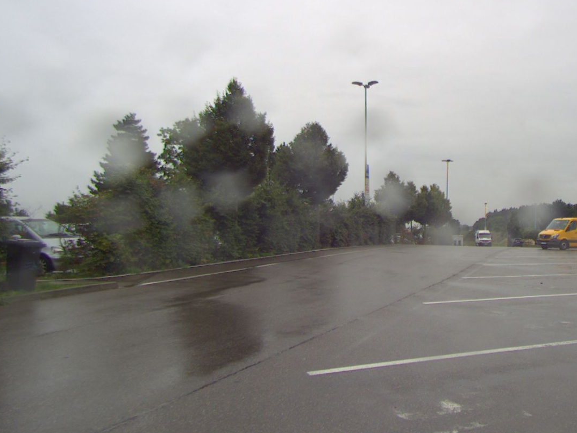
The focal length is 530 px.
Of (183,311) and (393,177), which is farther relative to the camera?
(393,177)

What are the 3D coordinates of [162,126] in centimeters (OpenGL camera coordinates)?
(-1456, 1016, -6616)

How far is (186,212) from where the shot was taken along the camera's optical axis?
1743cm

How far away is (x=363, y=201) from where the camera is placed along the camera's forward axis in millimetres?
35170

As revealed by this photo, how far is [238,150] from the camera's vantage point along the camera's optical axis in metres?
19.9

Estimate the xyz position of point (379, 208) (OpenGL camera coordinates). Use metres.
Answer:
(6.32, 0.54, -36.02)

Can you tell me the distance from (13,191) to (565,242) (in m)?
34.5

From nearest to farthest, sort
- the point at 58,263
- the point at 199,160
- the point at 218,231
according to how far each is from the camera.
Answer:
the point at 58,263
the point at 199,160
the point at 218,231

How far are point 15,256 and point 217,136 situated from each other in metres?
10.6

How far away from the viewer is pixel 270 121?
21.1 meters

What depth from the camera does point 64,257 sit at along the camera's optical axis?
47.0 feet

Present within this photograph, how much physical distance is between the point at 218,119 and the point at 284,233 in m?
5.77

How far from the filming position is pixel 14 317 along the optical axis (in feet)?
27.7

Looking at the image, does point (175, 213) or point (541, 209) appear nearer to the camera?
point (175, 213)

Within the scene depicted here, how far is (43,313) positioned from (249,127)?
12.9 meters

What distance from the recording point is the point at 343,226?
96.7ft

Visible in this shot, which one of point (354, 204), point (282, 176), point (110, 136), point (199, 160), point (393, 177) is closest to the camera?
point (199, 160)

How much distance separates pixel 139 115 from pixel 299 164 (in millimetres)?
41729

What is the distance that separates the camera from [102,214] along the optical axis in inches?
584

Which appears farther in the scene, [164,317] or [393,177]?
[393,177]

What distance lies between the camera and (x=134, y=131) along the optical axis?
61.9 m

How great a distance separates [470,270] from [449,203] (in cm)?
4359

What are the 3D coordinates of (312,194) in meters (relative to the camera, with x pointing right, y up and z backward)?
(1.29, 1.11, -28.06)
